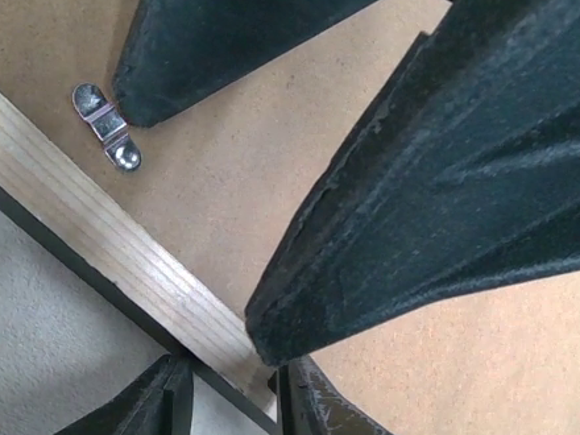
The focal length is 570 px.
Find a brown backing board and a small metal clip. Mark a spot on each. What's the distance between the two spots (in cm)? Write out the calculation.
Brown backing board: at (502, 376), depth ≈ 23.3 cm
Small metal clip: at (95, 110), depth ≈ 13.1 cm
Gap across the image ≈ 15.9 cm
Depth gap = 23.3 − 13.1 = 10.2 cm
Total distance = √(gap across the image² + depth gap²) = √(15.9² + 10.2²) = 18.9 cm
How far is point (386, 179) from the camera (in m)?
0.07
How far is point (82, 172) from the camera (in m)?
0.13
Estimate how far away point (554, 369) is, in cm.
25.7
